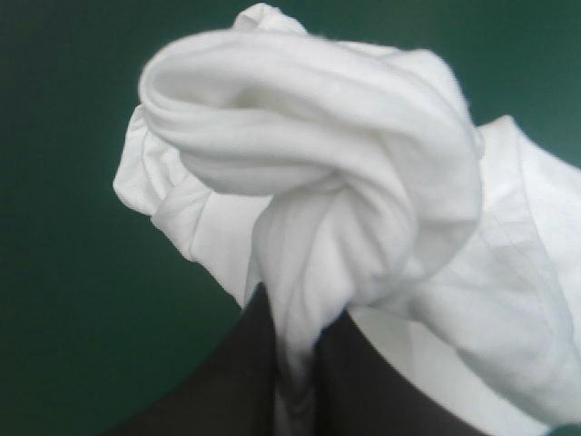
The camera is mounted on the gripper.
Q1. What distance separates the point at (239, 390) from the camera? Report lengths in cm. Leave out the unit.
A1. 7.1

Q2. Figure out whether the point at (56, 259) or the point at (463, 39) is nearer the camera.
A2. point at (463, 39)

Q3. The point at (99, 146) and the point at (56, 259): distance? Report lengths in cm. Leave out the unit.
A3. 8.4

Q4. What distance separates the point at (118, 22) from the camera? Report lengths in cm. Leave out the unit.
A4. 33.2

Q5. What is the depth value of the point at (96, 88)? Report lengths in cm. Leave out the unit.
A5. 32.9

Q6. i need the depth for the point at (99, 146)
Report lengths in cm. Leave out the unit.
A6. 31.8

